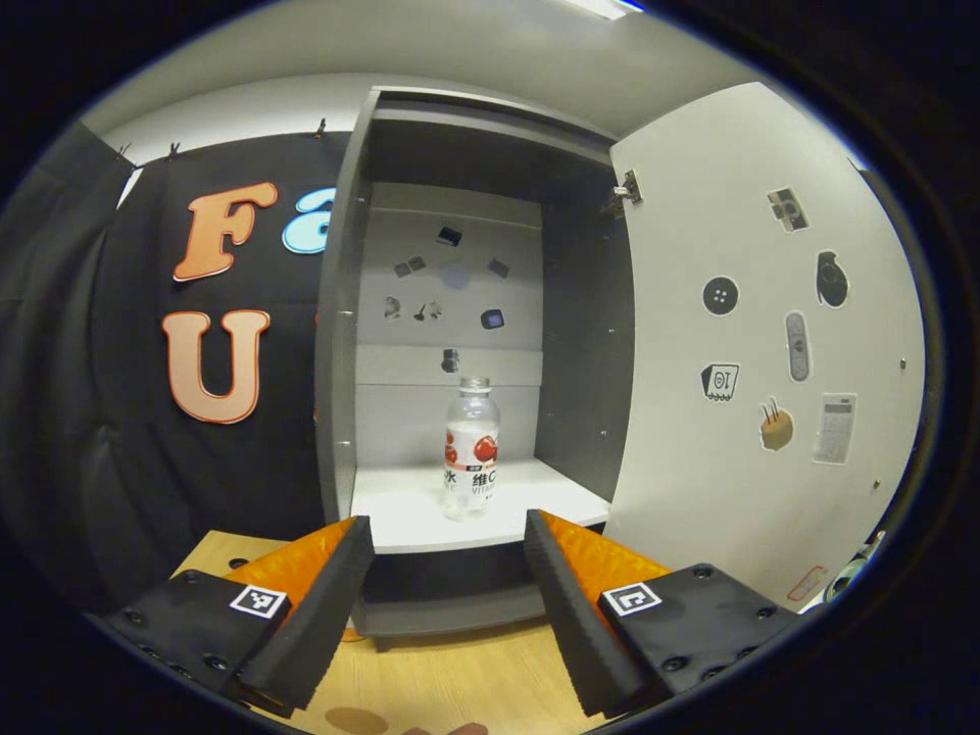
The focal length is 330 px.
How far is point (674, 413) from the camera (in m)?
0.303
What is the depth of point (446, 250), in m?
0.618
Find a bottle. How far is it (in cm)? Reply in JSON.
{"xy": [473, 409], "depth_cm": 37.2}
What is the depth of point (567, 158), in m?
0.390
